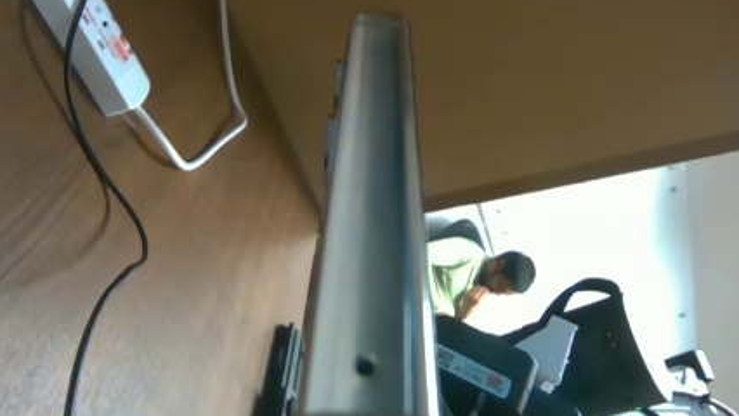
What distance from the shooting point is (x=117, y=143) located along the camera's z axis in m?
0.50

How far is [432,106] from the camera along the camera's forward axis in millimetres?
890

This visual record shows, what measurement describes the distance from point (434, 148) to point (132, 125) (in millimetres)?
519

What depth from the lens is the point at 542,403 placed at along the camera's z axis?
0.679ft

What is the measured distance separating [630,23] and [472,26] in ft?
0.72

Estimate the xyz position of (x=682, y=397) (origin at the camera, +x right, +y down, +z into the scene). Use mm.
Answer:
(255, 154, 452)

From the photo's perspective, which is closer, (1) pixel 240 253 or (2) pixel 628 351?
(2) pixel 628 351

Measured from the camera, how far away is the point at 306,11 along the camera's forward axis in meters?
0.84

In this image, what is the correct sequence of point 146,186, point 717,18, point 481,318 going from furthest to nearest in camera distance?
point 481,318 → point 717,18 → point 146,186

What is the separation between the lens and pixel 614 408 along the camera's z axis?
0.27 meters

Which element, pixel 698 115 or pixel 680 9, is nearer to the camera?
pixel 680 9

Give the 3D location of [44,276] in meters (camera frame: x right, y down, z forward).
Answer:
(-0.221, 0.046, 0.388)

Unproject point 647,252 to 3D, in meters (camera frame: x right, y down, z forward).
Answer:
(1.625, 0.256, 3.233)

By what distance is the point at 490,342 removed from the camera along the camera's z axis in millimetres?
211

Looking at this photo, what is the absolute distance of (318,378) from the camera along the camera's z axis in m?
0.07

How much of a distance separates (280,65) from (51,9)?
465 millimetres

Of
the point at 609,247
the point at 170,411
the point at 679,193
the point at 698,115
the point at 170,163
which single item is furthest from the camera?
the point at 609,247

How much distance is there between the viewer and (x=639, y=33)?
780 millimetres

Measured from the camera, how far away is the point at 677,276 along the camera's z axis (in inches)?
129.12

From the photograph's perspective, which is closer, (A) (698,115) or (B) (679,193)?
(A) (698,115)

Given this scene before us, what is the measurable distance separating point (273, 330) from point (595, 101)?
0.58 metres

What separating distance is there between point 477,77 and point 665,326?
3.24m

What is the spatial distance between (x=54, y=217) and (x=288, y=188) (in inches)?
20.18
